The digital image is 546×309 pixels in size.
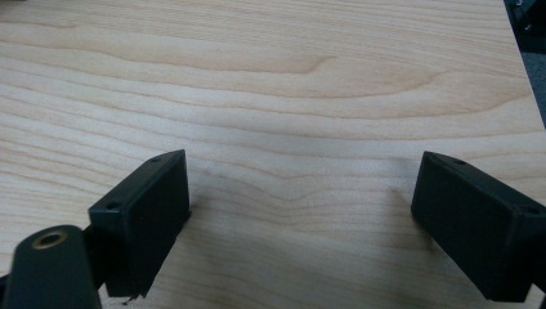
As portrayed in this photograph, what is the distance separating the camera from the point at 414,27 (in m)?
0.145

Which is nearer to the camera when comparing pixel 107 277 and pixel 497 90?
pixel 107 277

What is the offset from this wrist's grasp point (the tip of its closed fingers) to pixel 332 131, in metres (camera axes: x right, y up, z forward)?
(0.016, 0.016, 0.004)

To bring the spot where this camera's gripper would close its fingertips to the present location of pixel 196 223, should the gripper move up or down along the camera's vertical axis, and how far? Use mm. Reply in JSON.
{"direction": "down", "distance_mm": 18}

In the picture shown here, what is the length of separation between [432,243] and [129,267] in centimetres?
9.3

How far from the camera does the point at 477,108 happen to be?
12.1 cm

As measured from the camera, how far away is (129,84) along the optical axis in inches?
5.08

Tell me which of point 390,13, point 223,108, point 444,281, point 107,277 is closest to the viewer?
point 107,277

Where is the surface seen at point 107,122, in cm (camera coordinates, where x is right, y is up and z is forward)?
(-7.1, 1.3, 11.9)

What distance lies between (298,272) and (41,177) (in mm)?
104

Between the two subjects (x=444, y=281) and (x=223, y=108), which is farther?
(x=223, y=108)

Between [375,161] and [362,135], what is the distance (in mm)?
12

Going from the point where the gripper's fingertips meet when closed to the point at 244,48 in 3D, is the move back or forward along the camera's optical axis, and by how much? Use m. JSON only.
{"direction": "forward", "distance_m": 0.027}

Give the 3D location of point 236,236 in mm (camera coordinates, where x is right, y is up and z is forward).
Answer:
(-13, -29, 97)

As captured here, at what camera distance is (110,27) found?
0.484 feet

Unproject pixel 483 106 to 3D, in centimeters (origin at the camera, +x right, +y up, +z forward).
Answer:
(9.2, 2.1, 12.1)

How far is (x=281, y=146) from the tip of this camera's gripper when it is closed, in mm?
11

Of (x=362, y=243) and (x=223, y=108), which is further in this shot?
(x=223, y=108)

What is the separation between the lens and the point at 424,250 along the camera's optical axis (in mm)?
94

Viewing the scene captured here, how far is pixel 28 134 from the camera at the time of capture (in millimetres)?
117

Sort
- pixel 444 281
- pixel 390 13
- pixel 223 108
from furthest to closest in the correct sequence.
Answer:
1. pixel 390 13
2. pixel 223 108
3. pixel 444 281

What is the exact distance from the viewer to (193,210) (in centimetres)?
10.2

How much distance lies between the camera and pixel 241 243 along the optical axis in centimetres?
9.6

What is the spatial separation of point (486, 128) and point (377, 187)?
56mm

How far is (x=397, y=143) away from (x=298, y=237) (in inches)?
2.20

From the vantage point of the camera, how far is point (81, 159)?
4.38 inches

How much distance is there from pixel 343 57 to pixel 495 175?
81mm
